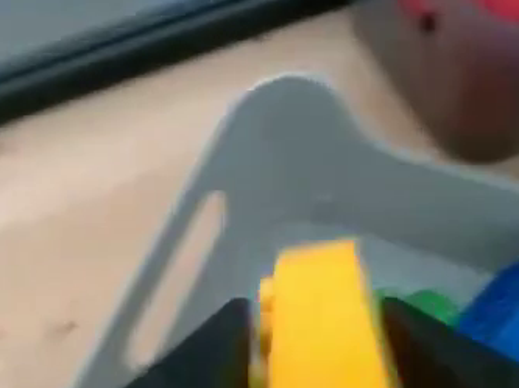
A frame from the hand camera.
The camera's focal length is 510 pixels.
Q: how far the yellow brick @ (326, 362) from gripper fingers
I need it in inches. Leave out the unit.
A: 1.0
